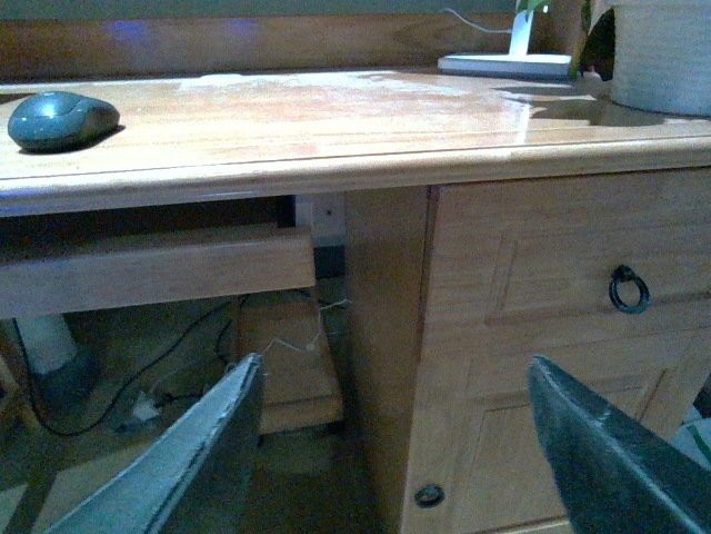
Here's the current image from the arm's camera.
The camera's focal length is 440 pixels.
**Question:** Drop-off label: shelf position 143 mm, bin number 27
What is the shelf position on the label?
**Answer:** 143 mm

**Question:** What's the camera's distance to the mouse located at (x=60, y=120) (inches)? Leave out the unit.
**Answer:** 12.3

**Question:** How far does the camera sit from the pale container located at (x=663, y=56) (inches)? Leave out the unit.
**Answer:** 15.8

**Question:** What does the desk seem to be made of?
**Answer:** wood

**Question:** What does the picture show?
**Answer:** A wooden desk with a dark computer mouse and a pale container on top, drawers with dark hardware on the right, and cables underneath, seen between two gripper fingers.

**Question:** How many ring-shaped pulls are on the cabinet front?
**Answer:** one

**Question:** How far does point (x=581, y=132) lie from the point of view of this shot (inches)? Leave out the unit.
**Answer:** 14.1

